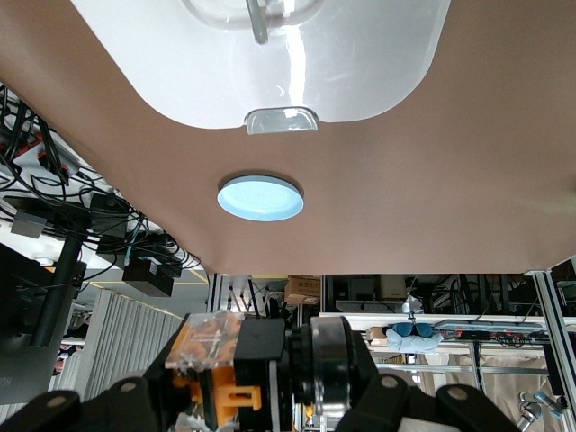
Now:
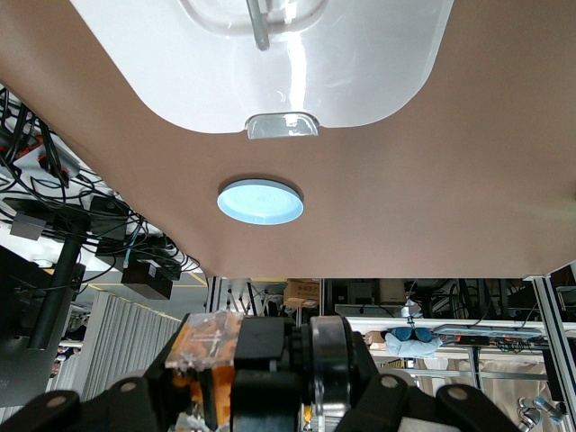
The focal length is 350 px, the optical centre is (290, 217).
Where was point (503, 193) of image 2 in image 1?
[504, 188]
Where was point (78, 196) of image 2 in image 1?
[78, 194]
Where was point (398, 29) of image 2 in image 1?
[397, 21]
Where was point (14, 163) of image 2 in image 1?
[14, 161]
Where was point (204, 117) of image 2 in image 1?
[203, 112]
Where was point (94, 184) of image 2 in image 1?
[94, 181]
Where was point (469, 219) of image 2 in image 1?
[469, 214]
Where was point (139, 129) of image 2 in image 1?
[139, 126]
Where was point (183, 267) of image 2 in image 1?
[184, 264]
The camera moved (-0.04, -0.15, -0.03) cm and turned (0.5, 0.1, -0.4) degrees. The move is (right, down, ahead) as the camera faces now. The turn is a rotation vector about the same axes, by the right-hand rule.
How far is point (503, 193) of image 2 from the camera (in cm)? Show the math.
Match in image 1: (504, 188)
Lens distortion: small
With the camera's turn undone = (504, 188) rotated by (-0.5, -0.1, 0.4) degrees = (503, 193)
Shift in x = 503 − 503 = 0 px, too small to triangulate
Depth by eye ≈ 69.6 cm
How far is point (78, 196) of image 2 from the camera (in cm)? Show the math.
Match in image 1: (78, 194)
Lens distortion: small
With the camera's turn undone = (78, 194) rotated by (-0.5, -0.1, 0.4) degrees = (77, 196)
Shift in x = 77 − 78 = -1 px, too small to triangulate
Depth by eye ≈ 80.3 cm
